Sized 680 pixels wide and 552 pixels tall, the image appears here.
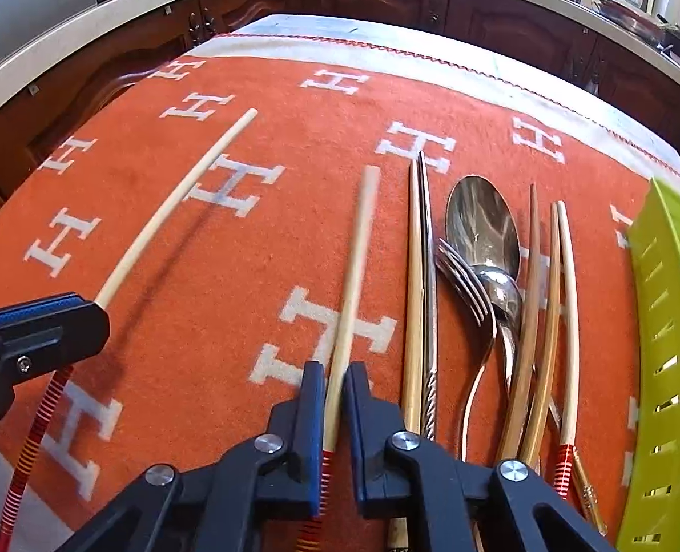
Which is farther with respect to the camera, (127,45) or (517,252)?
(127,45)

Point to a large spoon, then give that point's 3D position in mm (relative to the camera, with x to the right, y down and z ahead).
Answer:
[482,218], at (64, -26, 147)

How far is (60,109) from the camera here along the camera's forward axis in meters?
0.274

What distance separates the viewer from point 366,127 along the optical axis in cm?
21.5

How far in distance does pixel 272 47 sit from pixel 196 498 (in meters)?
0.384

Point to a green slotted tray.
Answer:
(670, 355)

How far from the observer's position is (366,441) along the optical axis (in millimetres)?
81

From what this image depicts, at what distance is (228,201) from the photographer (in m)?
0.172

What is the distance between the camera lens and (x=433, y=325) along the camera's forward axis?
13.1 cm

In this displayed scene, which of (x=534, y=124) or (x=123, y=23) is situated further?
(x=123, y=23)

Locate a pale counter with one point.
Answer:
[31,47]

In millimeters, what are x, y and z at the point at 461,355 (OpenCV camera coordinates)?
(48, 31, 130)

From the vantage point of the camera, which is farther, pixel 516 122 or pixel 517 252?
pixel 516 122

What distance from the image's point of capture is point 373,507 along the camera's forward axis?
0.216 feet

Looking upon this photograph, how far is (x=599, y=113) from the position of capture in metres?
0.304

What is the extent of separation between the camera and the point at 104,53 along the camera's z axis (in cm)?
29.3

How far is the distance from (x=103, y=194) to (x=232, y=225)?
0.098 metres

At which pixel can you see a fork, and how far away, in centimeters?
(467, 287), 13.6 centimeters

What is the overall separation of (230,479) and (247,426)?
0.050 meters

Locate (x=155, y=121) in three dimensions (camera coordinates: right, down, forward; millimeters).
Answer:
(-138, -119, 221)

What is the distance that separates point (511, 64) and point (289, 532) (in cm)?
49.4

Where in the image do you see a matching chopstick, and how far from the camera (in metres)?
(357, 253), 0.155 metres
